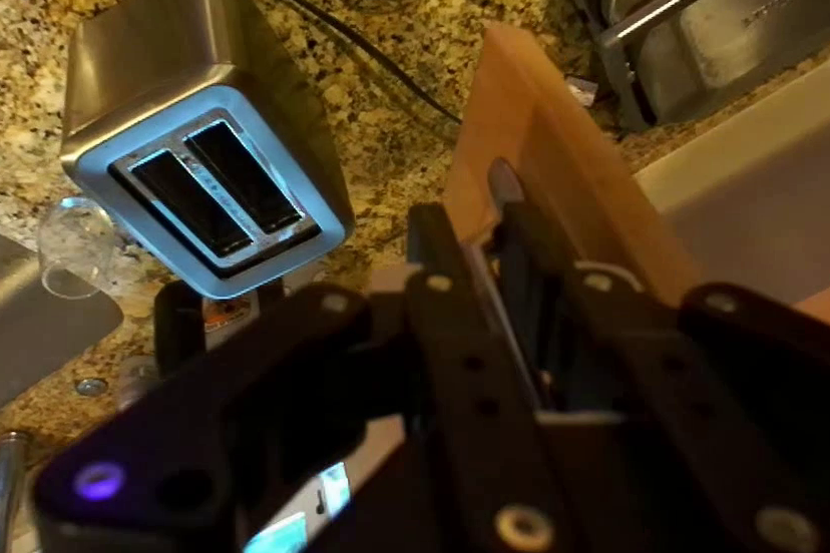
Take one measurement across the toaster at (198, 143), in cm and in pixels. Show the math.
Actual size ~ 30.7 cm
Opposite edges: (111, 8), (282, 273)
Apparent size = sqrt((282 - 111)**2 + (273 - 8)**2) = 315 px
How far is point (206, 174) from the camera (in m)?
0.651
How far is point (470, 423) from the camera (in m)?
0.086
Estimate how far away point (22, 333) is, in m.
1.227
